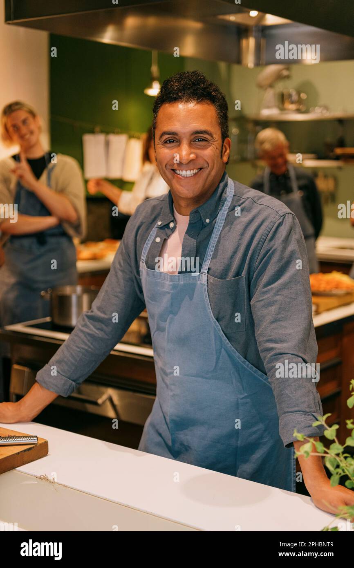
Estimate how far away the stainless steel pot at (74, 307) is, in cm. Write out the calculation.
Edge pixels: (49, 293), (97, 293)
Physical size ≈ 19.1 cm
Apparent size = 97 - 49 = 48 px
Focal length ≈ 670 px
Depth = focal length · physical size / apparent size = 670 · 19.1 / 48 = 266.6 cm
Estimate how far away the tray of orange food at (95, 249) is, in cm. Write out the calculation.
Edge pixels: (77, 252), (118, 247)
Physical size ≈ 31.2 cm
Apparent size = √((118 - 77)² + (252 - 247)²) = 41 px
Depth = focal length · physical size / apparent size = 670 · 31.2 / 41 = 509.9 cm
